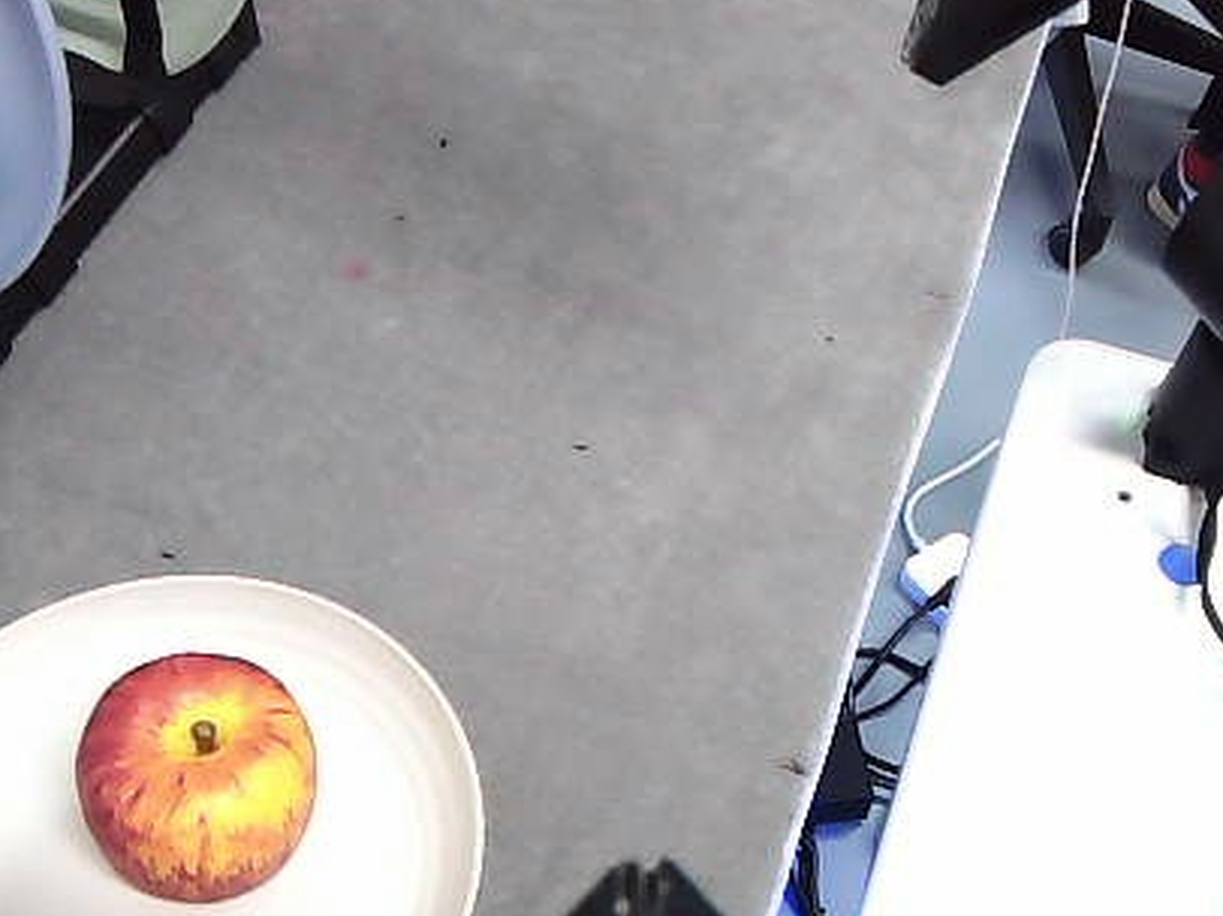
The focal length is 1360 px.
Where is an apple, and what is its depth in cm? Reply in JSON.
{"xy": [194, 748], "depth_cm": 42.7}
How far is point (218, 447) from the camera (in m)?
0.55
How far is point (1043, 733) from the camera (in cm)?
51.0
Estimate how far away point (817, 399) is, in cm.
58.1
